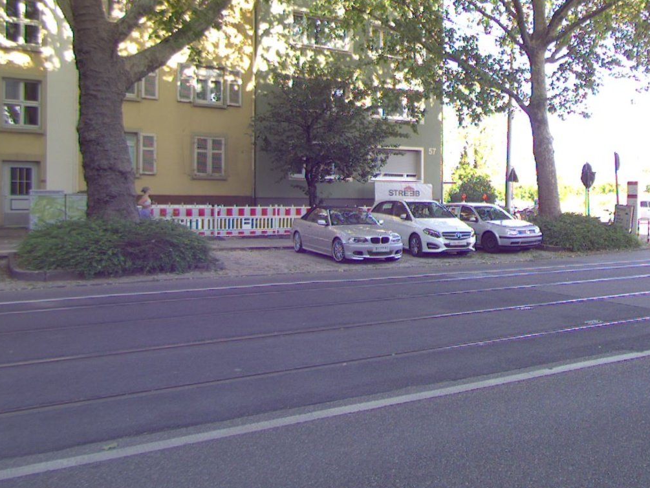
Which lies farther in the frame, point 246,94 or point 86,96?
point 246,94

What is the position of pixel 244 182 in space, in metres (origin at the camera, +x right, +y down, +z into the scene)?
(-3.42, -2.62, 28.52)

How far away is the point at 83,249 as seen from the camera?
13.4 metres

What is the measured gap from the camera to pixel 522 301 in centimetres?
838

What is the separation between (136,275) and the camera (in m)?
13.3

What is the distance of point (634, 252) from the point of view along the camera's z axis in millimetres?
16671

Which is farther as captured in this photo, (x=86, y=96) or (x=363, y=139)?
(x=363, y=139)

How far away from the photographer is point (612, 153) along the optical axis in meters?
20.6

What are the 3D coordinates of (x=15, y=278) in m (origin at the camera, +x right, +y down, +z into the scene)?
(-5.59, 0.58, 12.64)

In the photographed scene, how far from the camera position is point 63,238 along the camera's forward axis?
13.6 meters

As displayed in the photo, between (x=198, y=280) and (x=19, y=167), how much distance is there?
16.6 metres

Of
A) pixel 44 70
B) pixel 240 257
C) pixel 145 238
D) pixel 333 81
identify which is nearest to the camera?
pixel 145 238

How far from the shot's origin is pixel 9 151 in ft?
80.7

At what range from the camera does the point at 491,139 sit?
2438 inches

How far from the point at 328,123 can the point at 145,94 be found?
7582 millimetres

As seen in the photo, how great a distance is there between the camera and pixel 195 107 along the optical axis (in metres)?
27.4

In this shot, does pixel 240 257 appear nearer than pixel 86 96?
No

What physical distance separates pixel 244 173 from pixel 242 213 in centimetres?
694

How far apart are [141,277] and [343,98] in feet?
62.7

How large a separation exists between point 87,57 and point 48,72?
461 inches

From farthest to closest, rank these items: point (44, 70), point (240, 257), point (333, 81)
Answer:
1. point (333, 81)
2. point (44, 70)
3. point (240, 257)

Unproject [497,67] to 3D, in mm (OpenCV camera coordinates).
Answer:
(5649, -5540, 20006)

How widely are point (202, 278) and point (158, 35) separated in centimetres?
734
